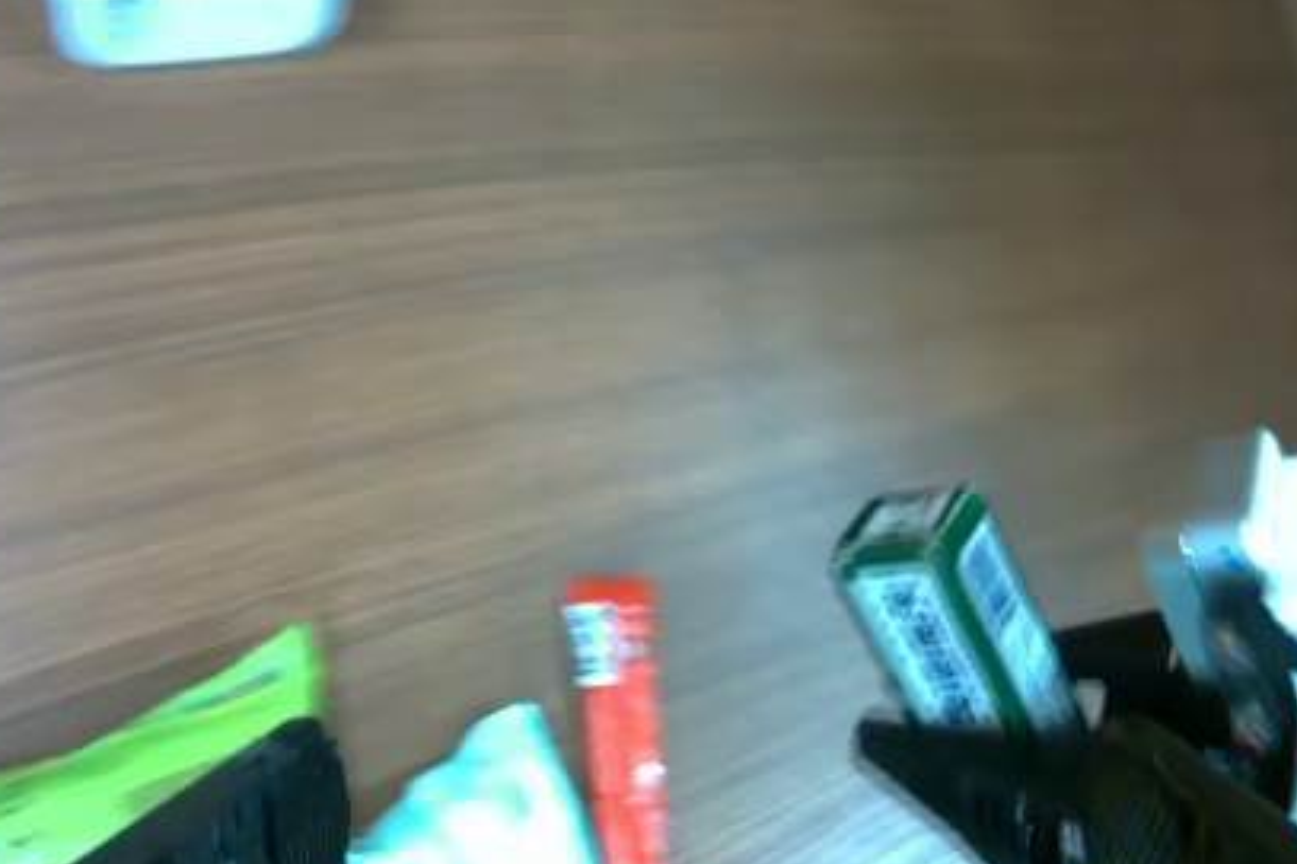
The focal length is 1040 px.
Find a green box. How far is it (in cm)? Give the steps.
Location: (928, 581)
Opposite edges: (887, 496), (1000, 728)
Apparent size = sqrt((1000 - 887)^2 + (728 - 496)^2) = 258 px
Real size ≈ 6.3 cm
Distance = focal length * real size / apparent size = 1040 * 6.3 / 258 = 25.4 cm
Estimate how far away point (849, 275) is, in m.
0.531
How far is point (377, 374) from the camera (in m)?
0.404
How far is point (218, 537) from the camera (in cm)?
36.7
